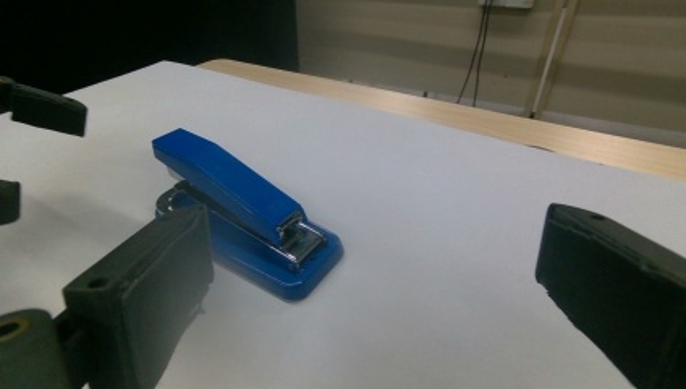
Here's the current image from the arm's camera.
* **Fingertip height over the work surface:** 0.085 m.
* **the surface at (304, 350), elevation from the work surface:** 0.000 m.
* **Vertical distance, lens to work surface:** 0.160 m.
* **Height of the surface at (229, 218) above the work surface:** 0.023 m.
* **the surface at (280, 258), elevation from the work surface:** 0.016 m.
